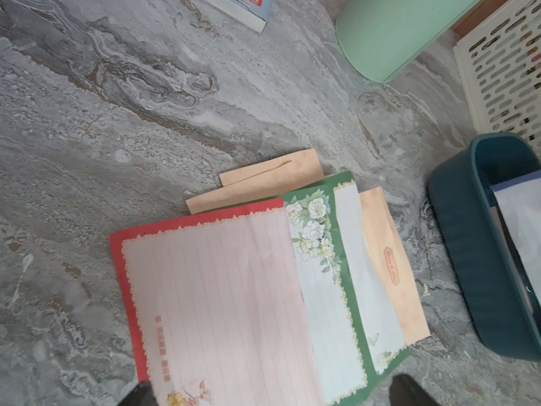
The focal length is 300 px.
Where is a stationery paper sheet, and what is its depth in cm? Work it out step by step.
Position in the image: (207, 270)
Endpoints: (136, 363), (307, 329)
Size in the image = √((307 - 136)² + (363 - 329)²) = 174 px
Actual size ≈ 12.1 cm
Depth = focal length · actual size / size in the image = 300 · 12.1 / 174 = 20.9 cm
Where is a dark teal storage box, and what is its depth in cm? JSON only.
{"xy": [498, 158], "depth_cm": 38.0}
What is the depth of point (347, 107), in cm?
34.0
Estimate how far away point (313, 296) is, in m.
0.237
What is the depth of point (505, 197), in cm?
34.1
